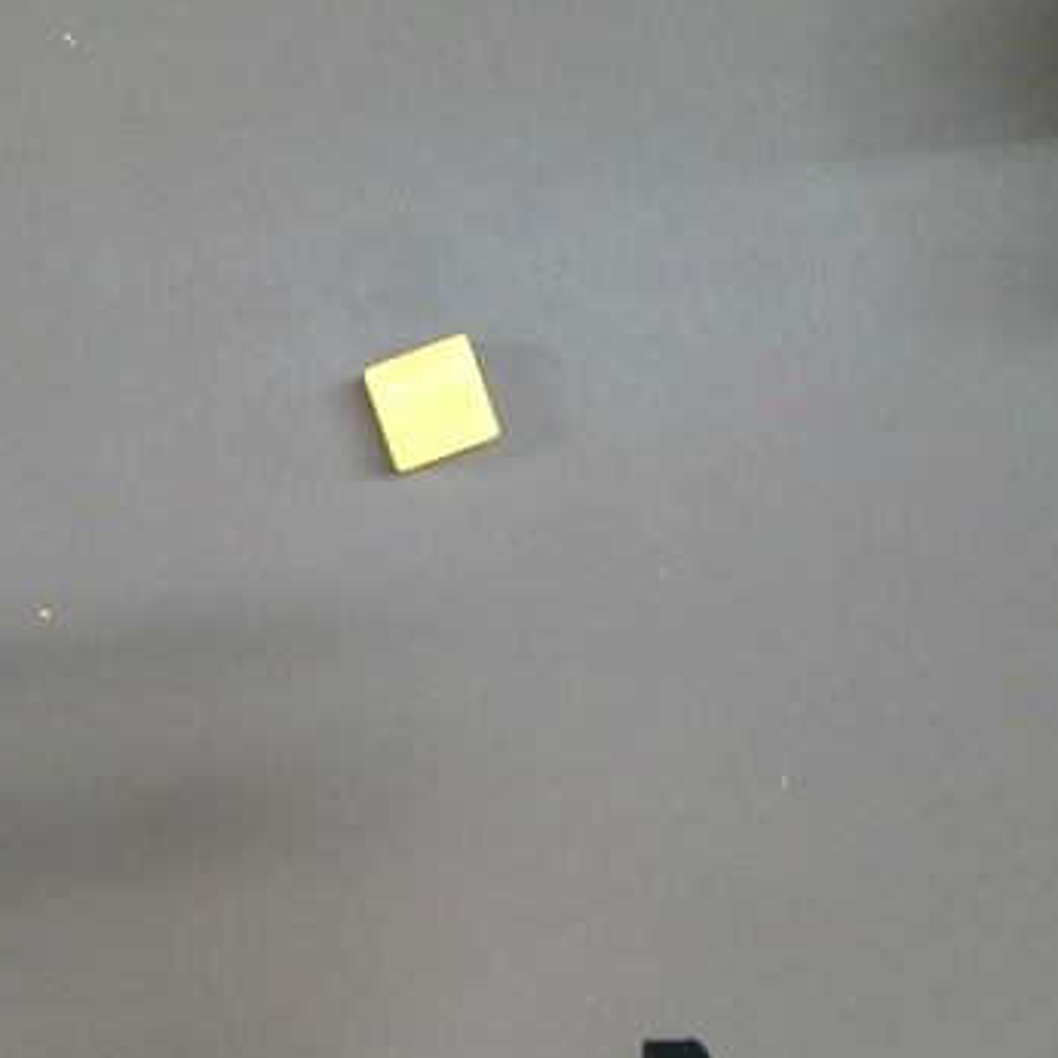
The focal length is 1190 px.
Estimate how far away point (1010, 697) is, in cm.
61.9
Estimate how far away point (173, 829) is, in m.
0.624
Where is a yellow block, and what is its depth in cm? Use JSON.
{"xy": [430, 397], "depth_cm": 54.9}
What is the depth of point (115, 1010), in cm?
64.2
